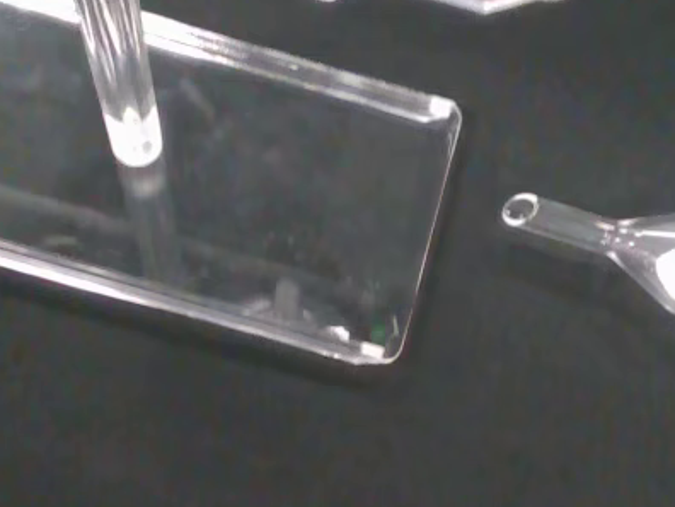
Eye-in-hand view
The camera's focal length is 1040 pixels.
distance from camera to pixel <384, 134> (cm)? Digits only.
35
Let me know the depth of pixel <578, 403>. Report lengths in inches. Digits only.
13
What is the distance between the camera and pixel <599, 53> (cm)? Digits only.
37
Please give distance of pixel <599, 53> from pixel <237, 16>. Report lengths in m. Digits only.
0.13
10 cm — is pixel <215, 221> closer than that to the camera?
No.
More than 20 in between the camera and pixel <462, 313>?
No.
